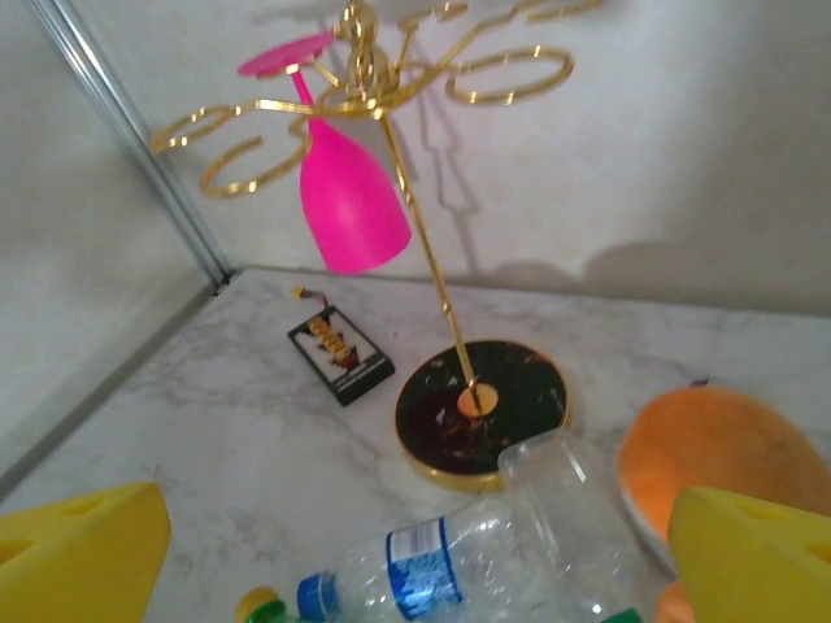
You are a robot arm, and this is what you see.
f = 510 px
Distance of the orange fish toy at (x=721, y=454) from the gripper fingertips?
25.6cm.
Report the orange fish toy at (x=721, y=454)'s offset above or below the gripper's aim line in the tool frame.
Down by 11.5cm.
